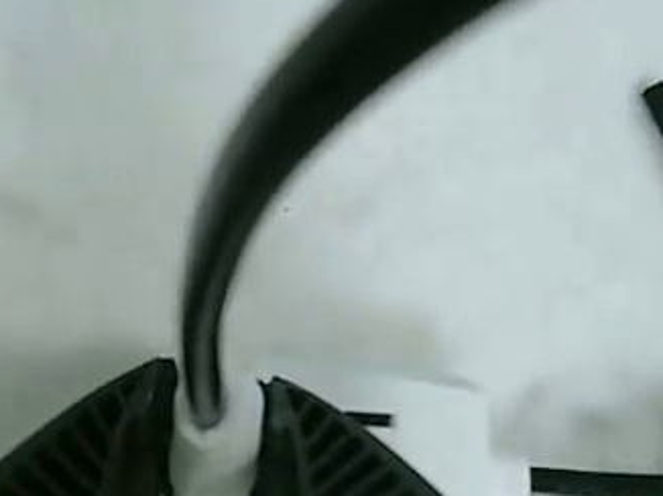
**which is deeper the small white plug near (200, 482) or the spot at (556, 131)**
the spot at (556, 131)

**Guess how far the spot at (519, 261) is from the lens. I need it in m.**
0.145 metres

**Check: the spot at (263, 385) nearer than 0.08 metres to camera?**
no

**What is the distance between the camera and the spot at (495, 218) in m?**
0.146 metres

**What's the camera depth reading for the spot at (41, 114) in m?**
0.137 metres

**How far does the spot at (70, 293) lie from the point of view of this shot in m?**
0.132 metres

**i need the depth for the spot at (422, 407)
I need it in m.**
0.135 metres

